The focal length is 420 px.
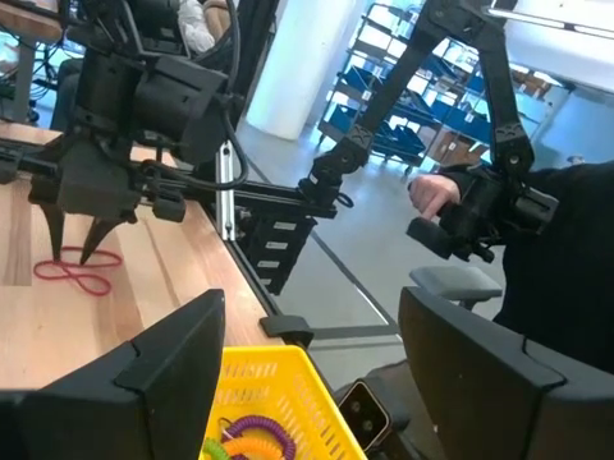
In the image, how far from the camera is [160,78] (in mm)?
318

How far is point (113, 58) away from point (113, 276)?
21.6 centimetres

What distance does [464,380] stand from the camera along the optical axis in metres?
0.078

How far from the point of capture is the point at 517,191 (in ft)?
1.723

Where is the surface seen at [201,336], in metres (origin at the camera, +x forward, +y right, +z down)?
(0.080, -0.021, 0.021)

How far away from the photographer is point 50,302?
350mm

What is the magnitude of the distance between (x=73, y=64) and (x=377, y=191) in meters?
3.235

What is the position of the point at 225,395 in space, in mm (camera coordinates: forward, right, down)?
(324, -65, 132)

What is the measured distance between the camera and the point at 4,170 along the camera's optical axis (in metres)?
0.323

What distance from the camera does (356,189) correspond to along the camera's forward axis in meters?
4.339

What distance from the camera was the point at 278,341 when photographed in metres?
0.432

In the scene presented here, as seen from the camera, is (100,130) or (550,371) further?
(100,130)

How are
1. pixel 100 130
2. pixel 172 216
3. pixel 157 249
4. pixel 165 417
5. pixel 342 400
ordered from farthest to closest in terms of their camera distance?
pixel 157 249 → pixel 172 216 → pixel 342 400 → pixel 100 130 → pixel 165 417

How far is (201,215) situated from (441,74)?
496.3 cm

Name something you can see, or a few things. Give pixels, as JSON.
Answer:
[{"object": "band", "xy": [73, 271]}]

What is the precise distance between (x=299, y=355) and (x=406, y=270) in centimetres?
276.6

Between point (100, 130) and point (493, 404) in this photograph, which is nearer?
point (493, 404)

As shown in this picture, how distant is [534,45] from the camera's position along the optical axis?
4.785 meters
